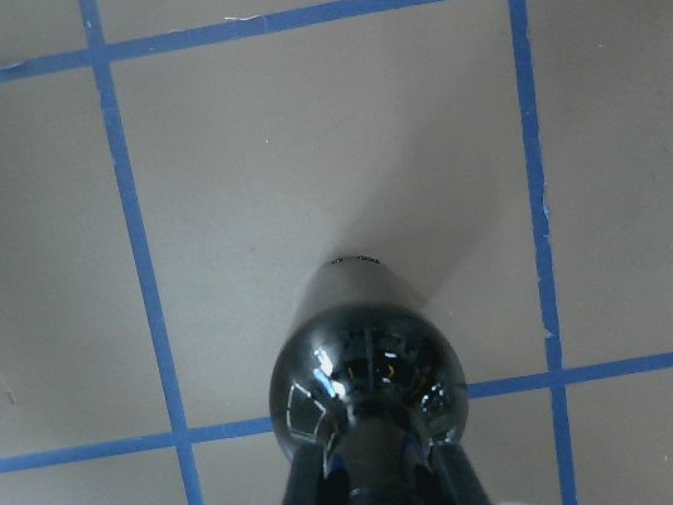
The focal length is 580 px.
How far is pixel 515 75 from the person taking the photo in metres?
0.338

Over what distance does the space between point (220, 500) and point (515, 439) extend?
0.196 m

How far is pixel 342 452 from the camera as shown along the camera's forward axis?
154mm

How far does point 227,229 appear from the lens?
0.352 m

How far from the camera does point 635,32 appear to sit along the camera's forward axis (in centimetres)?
33.4

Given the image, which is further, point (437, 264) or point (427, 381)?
point (437, 264)

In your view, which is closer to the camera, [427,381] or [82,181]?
[427,381]

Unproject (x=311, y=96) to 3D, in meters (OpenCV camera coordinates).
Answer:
(-0.015, -0.091, 0.340)

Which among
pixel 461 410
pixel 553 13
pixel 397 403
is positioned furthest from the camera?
pixel 553 13

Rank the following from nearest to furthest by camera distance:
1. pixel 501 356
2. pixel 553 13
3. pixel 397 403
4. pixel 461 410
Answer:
pixel 397 403 < pixel 461 410 < pixel 553 13 < pixel 501 356

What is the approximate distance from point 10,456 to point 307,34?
1.067ft

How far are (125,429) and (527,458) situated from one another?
259mm

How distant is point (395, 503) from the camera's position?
0.410ft

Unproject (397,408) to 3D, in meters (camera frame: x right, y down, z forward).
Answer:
(0.019, 0.048, 0.179)

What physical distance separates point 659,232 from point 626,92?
86 millimetres

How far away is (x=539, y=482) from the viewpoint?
376 millimetres

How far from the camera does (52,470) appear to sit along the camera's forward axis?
377 mm

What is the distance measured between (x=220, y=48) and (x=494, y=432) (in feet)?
0.945

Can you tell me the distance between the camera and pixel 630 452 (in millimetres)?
372

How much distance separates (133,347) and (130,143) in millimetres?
126

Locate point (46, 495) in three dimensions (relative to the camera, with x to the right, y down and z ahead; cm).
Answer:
(-19.1, 16.0, 38.0)

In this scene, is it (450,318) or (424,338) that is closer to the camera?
(424,338)

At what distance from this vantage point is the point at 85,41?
33.7cm
